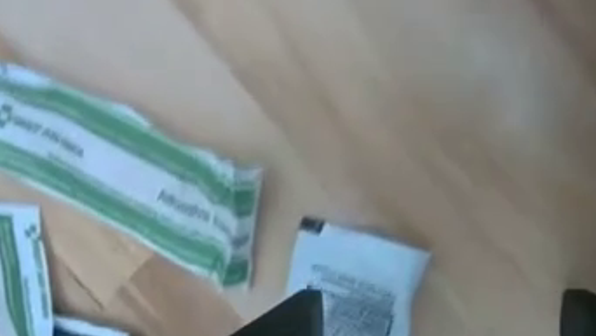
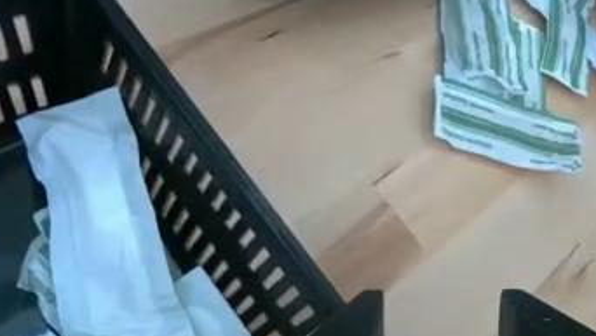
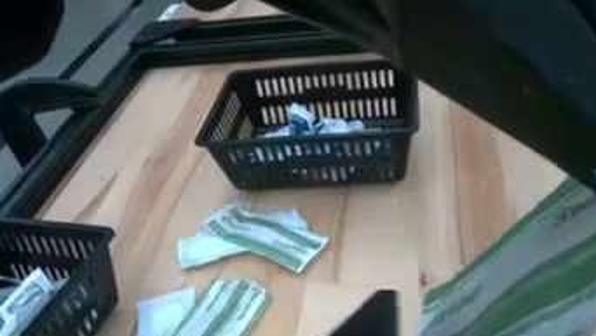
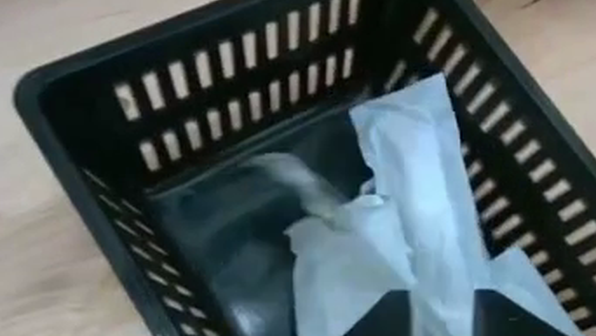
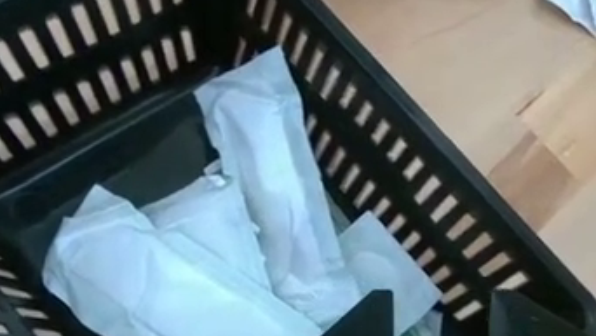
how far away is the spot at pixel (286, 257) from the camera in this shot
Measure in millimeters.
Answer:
The depth of the spot at pixel (286, 257) is 161 millimeters.
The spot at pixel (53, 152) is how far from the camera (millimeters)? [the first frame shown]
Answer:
Along the camera's viewing axis, the spot at pixel (53, 152) is 154 millimeters out.
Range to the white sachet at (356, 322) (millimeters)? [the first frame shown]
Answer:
The white sachet at (356, 322) appears at a camera distance of 117 millimeters.
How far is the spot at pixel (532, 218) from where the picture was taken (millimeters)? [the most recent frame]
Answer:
In camera coordinates, the spot at pixel (532, 218) has a depth of 200 millimeters.
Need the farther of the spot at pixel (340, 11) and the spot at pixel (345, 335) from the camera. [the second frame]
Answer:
Given the spot at pixel (340, 11) and the spot at pixel (345, 335), the farther one from the lens is the spot at pixel (340, 11).
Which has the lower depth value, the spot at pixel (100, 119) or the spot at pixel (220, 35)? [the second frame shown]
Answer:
In the depth comparison of the spot at pixel (100, 119) and the spot at pixel (220, 35), the closer one is the spot at pixel (100, 119).
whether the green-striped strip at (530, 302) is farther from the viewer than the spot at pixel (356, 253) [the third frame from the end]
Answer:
No.
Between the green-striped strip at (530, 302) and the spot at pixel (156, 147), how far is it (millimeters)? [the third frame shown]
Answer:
Straight-line distance, the spot at pixel (156, 147) to the green-striped strip at (530, 302): 478 millimeters.
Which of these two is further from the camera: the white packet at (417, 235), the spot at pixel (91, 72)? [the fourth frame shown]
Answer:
Checking the white packet at (417, 235) against the spot at pixel (91, 72), the farther from the camera turns out to be the white packet at (417, 235).
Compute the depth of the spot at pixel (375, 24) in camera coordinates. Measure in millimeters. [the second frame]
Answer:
The camera sees the spot at pixel (375, 24) at a depth of 283 millimeters.
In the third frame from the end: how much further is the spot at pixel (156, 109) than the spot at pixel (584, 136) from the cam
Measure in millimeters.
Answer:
The depth of the spot at pixel (156, 109) exceeds that of the spot at pixel (584, 136) by 520 millimeters.
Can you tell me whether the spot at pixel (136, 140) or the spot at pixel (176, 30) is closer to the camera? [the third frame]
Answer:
Of the spot at pixel (136, 140) and the spot at pixel (176, 30), the one in front from the camera's view is the spot at pixel (136, 140).
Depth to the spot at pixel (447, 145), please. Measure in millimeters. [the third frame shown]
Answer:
The spot at pixel (447, 145) has a depth from the camera of 441 millimeters.
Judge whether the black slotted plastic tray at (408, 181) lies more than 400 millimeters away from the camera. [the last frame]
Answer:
No.
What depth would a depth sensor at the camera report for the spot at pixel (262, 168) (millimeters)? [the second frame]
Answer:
Judging by eye, the spot at pixel (262, 168) is 230 millimeters from the camera.
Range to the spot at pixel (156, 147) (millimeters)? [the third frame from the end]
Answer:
The depth at the spot at pixel (156, 147) is 522 millimeters.
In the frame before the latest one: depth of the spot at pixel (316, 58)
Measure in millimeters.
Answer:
The depth of the spot at pixel (316, 58) is 179 millimeters.
